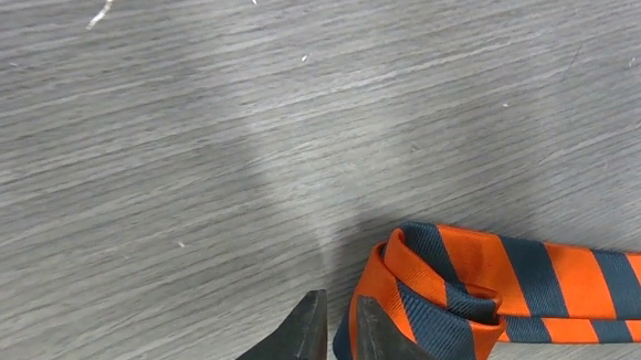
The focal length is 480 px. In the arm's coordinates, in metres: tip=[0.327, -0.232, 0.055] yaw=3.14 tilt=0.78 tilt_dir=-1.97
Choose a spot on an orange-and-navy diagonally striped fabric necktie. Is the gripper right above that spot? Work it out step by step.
Orange-and-navy diagonally striped fabric necktie: at (472, 288)
Where the gripper would land: (303, 275)
Gap right in the picture: about 0.068 m
Gap up in the picture: about -0.008 m
Picture right, in the arm's axes = (cos(yaw), sin(yaw)) = (cos(3.14), sin(3.14)) = (-1.000, 0.002)
Picture up, in the arm's axes = (-sin(yaw), cos(yaw)) = (-0.002, -1.000)
Move = gap right * picture right + gap up * picture up = 0.068 * (-1.000, 0.002) + (-0.008) * (-0.002, -1.000) = (-0.068, 0.008) m
Target = tip + move = (0.327, -0.232) + (-0.068, 0.008) = (0.259, -0.224) m
Distance to move = sqrt((-0.068)^2 + 0.008^2) = 0.068 m
Lined up (within 0.02 m)? 0.068 >= 0.02, so no
